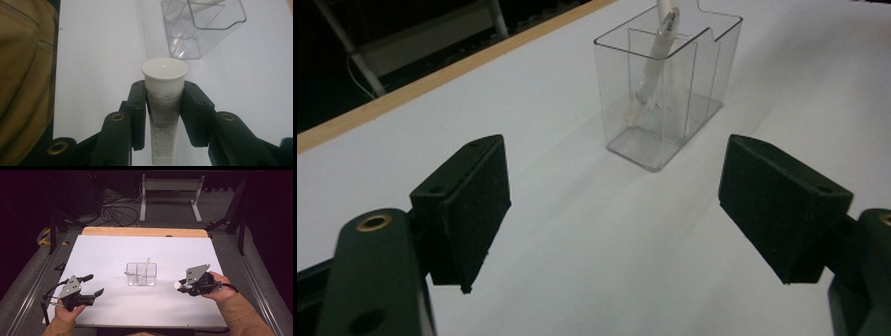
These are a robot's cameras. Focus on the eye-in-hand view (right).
What depth would a depth sensor at the camera report for the container at column 668, row 84, in cm?
Answer: 20.7 cm
The spot at column 357, row 161 is how far from the camera, in cm?
Answer: 32.1 cm
I'm checking: the spot at column 755, row 203 further than 4 cm from the camera? Reply YES or NO.
Answer: YES
Determine whether the spot at column 363, row 35 is positioned at a distance of less than 100 cm from the camera. Reply YES or NO.
Answer: NO
